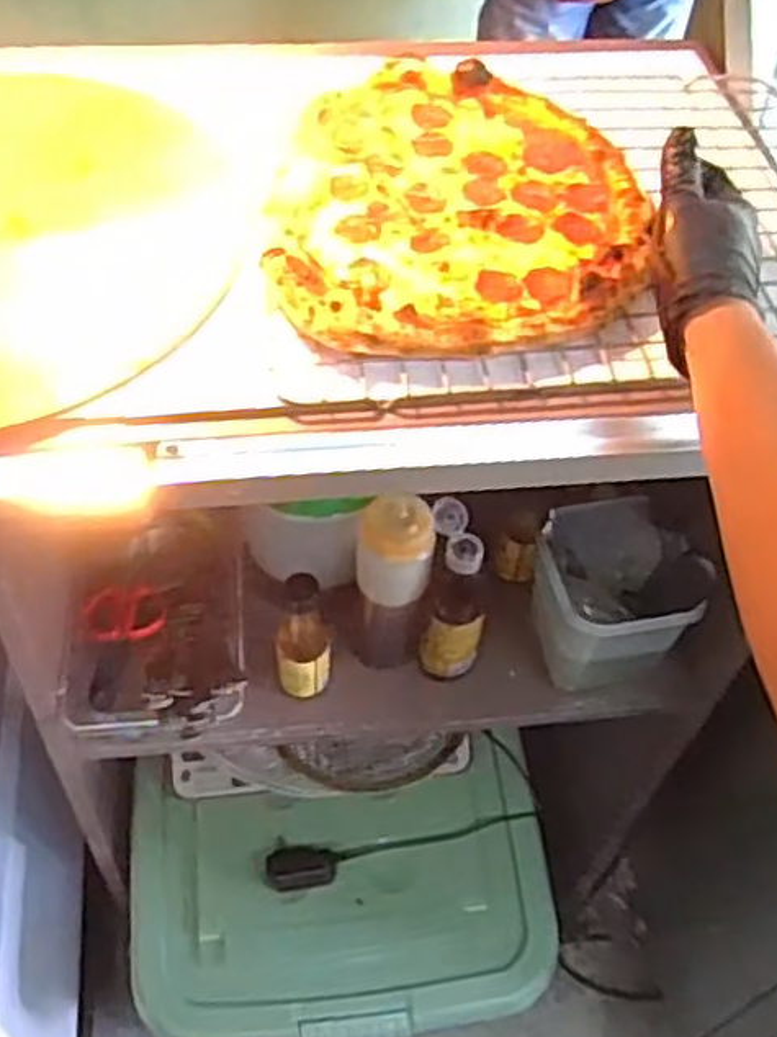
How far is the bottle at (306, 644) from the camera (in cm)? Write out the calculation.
Edges: (303, 573), (303, 700)
Real size ≈ 11.6 cm
Size in pixels = 700 − 573 = 127 px
Focal length ≈ 1000 px
Depth = focal length × real size / size in pixels = 1000 × 11.6 / 127 = 91.3 cm
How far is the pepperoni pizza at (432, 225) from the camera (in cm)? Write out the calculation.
Edges: (266, 208), (652, 208)
Real size ≈ 27.3 cm
Size in pixels = 652 − 266 = 386 px
Depth = focal length × real size / size in pixels = 1000 × 27.3 / 386 = 70.7 cm
